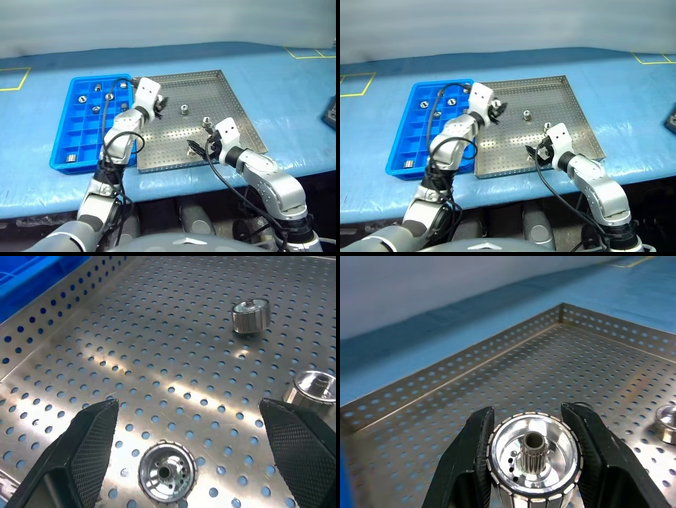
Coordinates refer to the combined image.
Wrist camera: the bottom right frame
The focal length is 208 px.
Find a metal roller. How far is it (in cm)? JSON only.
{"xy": [533, 458], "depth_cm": 7.4}
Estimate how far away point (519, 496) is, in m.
0.07
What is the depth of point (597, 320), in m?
0.36
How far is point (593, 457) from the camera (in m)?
0.07
